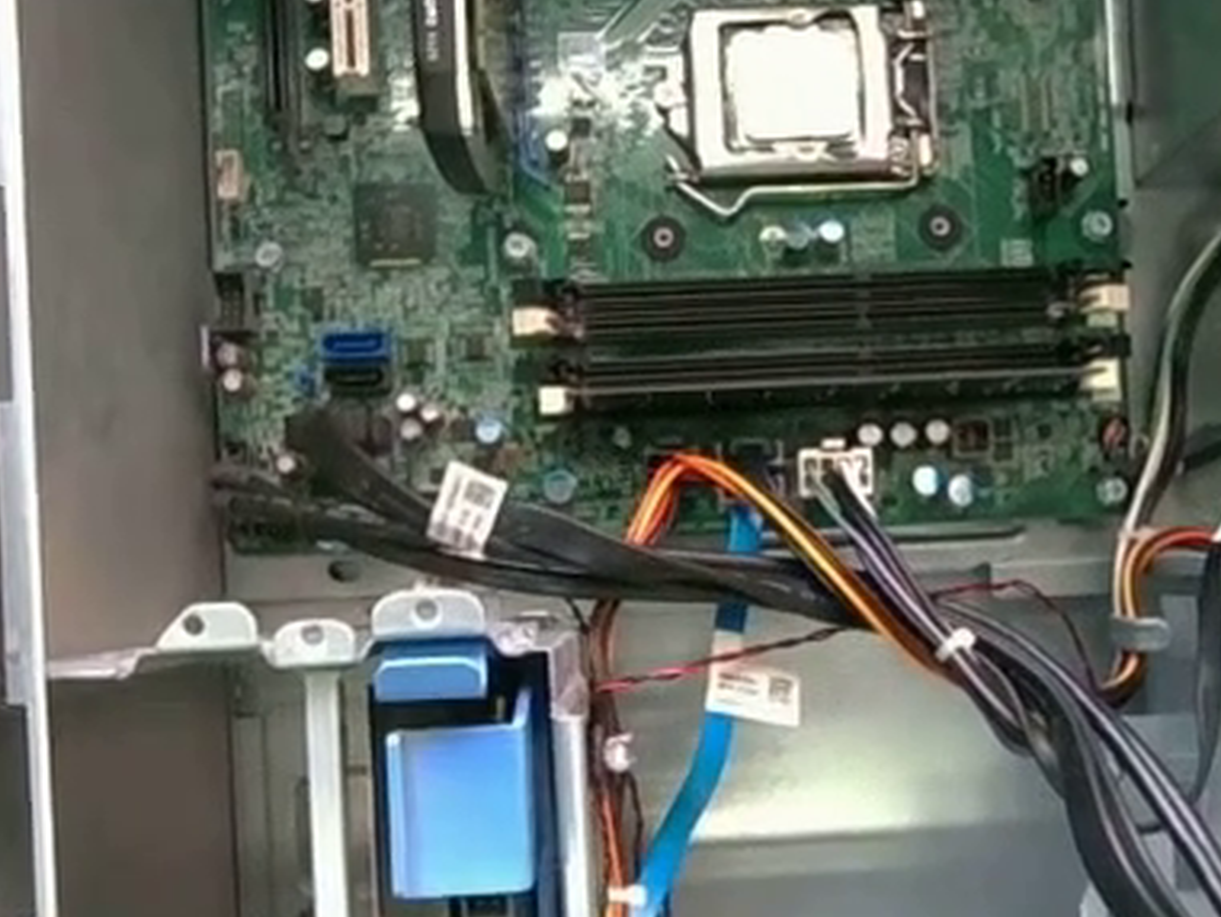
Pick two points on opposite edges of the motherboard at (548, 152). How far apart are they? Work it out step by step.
Actual size ≈ 24.2 cm
Endpoints: (213, 152), (1110, 152)
Apparent size = 1110 − 213 = 897 px
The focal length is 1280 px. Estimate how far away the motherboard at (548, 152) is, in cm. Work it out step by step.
Depth = focal length × actual size ÷ apparent size = 1280 × 24.2 ÷ 897 = 34.5 cm
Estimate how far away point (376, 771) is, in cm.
20.1
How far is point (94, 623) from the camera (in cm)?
26.0
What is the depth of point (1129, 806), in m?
0.27
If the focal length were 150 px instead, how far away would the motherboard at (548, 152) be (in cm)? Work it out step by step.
Depth = focal length × actual size ÷ apparent size = 150 × 24.2 ÷ 897 = 4.0 cm
